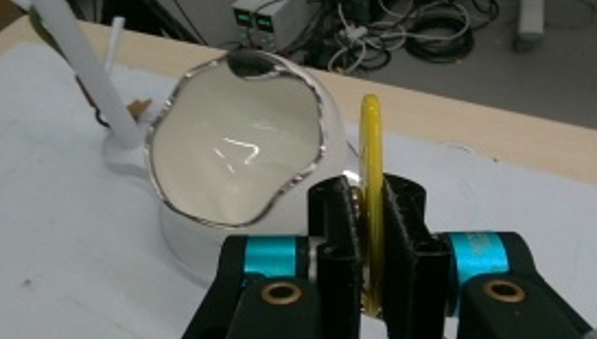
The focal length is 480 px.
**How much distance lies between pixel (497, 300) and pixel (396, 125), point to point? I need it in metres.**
0.387 m.

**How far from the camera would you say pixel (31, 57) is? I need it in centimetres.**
59.2 cm.

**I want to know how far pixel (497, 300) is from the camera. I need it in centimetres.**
6.6 cm.

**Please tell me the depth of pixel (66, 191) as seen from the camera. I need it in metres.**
0.431 m.

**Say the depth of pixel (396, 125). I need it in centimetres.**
44.3 cm.

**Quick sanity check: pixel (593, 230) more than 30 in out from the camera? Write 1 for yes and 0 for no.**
0

